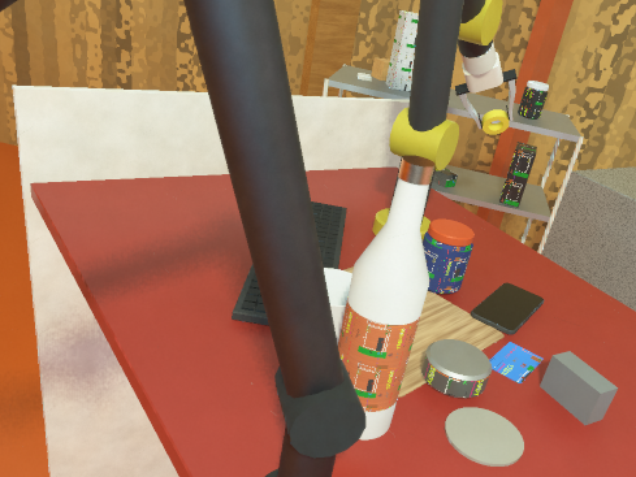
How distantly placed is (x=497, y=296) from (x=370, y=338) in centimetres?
44.9

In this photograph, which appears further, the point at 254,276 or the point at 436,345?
the point at 254,276

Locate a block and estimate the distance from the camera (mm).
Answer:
[578, 387], 724 mm

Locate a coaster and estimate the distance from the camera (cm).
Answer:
[484, 437], 66.7 cm

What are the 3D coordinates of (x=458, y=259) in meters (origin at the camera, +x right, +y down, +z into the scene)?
(0.217, 0.033, 0.934)

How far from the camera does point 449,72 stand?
979 mm

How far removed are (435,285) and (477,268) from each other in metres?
0.16

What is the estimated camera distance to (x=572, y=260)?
2419 millimetres

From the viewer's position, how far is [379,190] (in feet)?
4.46

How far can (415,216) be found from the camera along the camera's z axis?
1.832ft

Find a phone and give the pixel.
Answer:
(507, 308)

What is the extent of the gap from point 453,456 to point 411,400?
94 millimetres

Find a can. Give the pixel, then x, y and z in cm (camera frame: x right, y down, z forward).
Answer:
(455, 368), at (16.8, 15.9, 72.6)

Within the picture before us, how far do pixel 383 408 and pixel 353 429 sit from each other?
184 mm

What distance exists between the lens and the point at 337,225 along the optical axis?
1.10m

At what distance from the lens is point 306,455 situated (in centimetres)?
45.5

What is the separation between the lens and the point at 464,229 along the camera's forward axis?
0.96 meters

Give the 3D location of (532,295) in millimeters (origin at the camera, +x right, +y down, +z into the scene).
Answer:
(357, 96, 992)

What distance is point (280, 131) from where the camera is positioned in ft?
1.15
